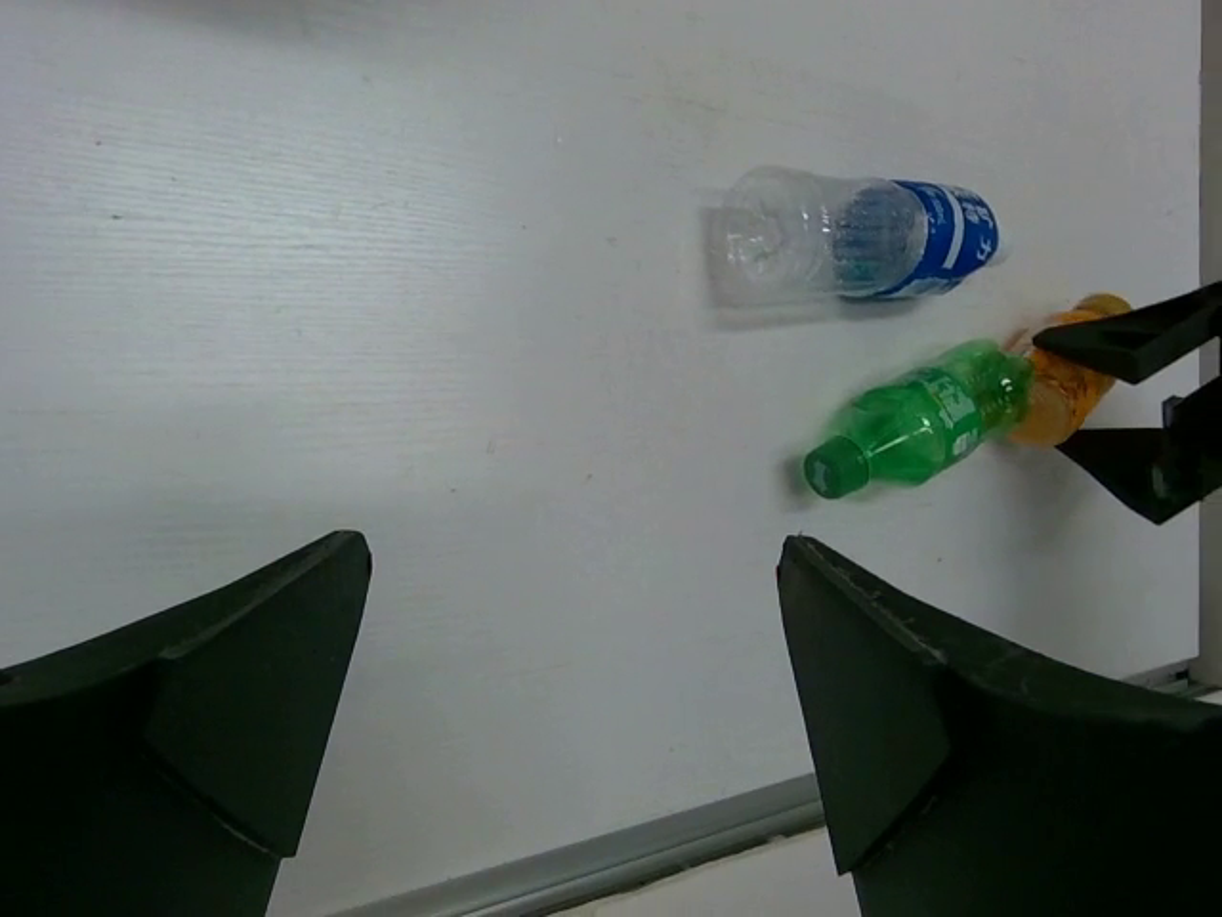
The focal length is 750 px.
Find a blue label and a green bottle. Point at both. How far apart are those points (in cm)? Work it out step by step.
Blue label: at (961, 243), depth ≈ 40.4 cm
Green bottle: at (919, 425), depth ≈ 40.4 cm
Difference in the image plane ≈ 10.1 cm
Depth difference = 40.4 - 40.4 = 0.0 cm
Total distance = sqrt(difference in the image plane^2 + depth difference^2) = sqrt(10.1^2 + 0.0^2) = 10.1 cm
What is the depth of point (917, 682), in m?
0.084
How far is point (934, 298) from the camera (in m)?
0.482
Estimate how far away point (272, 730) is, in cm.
10.9
